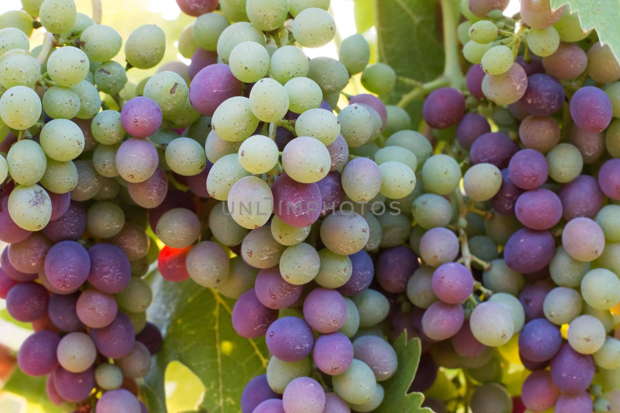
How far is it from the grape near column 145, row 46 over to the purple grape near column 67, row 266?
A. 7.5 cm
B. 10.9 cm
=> A
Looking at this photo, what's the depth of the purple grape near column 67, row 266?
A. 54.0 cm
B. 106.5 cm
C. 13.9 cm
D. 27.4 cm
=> D
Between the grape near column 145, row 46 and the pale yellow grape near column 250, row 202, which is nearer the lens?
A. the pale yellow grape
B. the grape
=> A
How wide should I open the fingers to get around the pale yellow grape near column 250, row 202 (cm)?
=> 1.4 cm
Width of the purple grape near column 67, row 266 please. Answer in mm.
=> 14 mm
